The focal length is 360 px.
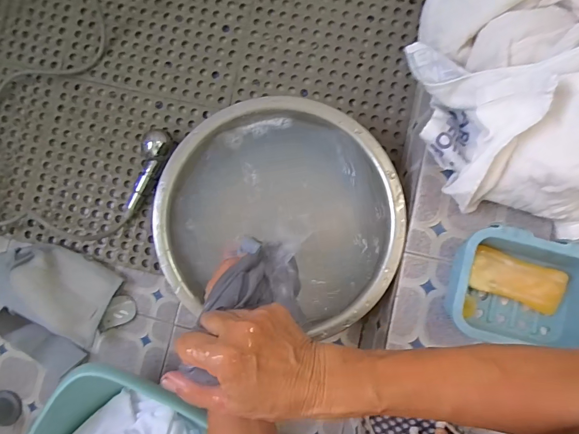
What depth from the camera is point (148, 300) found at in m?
0.556

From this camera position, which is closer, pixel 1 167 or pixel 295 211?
pixel 295 211

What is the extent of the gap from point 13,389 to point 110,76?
0.544m

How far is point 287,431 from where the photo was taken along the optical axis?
1.747 feet

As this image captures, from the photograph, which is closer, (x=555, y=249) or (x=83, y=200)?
(x=555, y=249)

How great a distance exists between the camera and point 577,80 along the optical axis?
0.389 meters

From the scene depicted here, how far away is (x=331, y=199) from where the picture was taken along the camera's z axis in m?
0.512

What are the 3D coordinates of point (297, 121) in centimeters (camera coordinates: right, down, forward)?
(1.0, -13.1, 51.0)

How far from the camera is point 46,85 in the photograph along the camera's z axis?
593mm

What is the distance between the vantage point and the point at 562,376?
25.9 centimetres

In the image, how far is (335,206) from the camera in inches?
20.09

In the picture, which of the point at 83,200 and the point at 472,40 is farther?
the point at 83,200

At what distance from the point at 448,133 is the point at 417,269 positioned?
0.171 metres

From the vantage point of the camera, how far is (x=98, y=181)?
0.573m

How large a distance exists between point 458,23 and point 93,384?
680mm

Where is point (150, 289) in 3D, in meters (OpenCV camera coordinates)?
(-0.228, 0.119, 0.559)

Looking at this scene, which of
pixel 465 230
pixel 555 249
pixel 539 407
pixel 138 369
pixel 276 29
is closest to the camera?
pixel 539 407

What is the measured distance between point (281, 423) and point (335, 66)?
57.5 cm

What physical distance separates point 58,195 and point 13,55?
0.265 meters

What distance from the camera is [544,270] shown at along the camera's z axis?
0.457 metres

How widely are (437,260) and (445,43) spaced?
27.2cm

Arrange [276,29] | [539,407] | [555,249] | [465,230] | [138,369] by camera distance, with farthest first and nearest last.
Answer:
1. [276,29]
2. [138,369]
3. [465,230]
4. [555,249]
5. [539,407]

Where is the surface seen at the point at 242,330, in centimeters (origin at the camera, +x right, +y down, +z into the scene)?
(-3.7, 9.0, 27.4)
